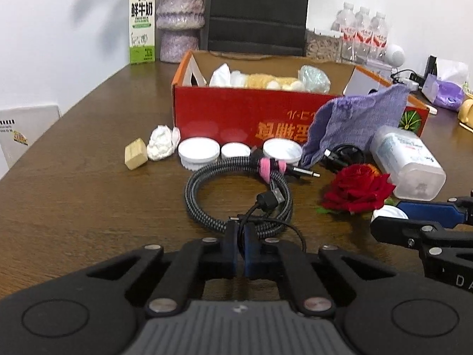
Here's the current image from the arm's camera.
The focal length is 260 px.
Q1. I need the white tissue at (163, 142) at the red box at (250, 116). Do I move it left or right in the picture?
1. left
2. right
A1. 2. right

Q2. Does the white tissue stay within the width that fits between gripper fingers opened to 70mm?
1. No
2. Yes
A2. 2. Yes

